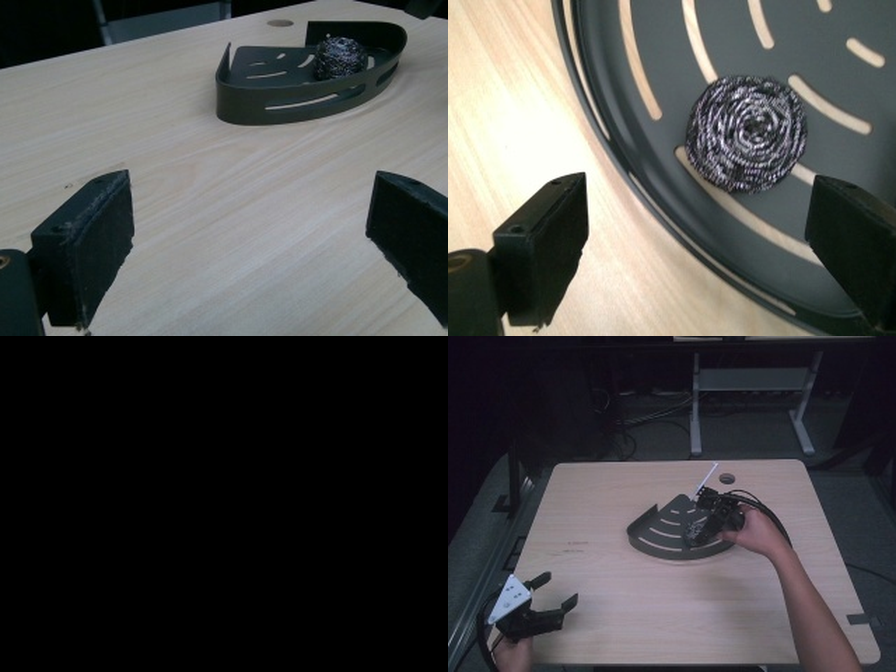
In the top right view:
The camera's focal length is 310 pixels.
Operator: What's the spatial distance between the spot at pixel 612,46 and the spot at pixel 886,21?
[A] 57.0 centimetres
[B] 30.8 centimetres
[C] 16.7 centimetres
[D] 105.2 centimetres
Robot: C
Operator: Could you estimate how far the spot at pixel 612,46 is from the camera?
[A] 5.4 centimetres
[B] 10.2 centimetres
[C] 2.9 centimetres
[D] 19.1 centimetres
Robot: D
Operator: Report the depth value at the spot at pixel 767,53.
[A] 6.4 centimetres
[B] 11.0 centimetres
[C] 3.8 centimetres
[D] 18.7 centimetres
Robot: D
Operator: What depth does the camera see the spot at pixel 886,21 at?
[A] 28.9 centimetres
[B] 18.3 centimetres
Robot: B
